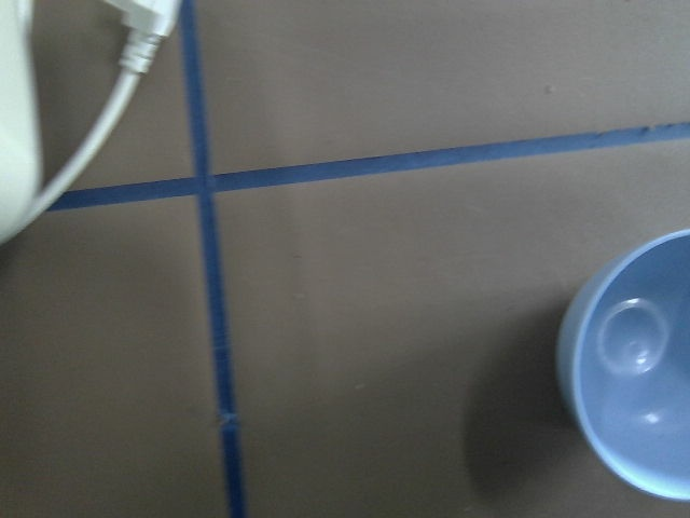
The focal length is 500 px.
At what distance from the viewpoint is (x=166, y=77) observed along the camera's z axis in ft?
0.922

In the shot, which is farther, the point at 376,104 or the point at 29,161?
the point at 376,104

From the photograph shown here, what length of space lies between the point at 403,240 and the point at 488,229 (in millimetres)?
51

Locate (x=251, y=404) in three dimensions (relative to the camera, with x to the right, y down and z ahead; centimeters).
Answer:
(-5.4, 8.1, 28.7)

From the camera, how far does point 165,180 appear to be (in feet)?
0.925

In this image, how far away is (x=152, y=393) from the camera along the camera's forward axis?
11.14 inches

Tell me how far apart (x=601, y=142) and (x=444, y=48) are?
0.109 m

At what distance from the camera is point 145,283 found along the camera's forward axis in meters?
0.282

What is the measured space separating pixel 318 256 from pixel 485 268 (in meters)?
0.098

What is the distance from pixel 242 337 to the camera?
0.286 m

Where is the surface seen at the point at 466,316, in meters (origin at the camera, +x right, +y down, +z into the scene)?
(0.071, 0.032, 0.295)

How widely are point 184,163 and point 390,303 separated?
0.465 feet

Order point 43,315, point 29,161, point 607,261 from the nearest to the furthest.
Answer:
point 29,161
point 43,315
point 607,261

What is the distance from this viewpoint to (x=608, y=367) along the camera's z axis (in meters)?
0.292

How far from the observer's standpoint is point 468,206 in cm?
29.4

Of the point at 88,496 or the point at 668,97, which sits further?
the point at 668,97

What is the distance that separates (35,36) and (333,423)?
0.274 meters

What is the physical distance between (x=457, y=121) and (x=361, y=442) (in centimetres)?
19.5

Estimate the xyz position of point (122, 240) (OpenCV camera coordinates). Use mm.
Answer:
(-125, -12, 281)

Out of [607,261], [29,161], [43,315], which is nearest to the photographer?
[29,161]

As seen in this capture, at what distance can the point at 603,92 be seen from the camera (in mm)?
298

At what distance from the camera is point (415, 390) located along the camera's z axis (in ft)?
0.962

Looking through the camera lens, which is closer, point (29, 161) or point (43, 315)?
point (29, 161)
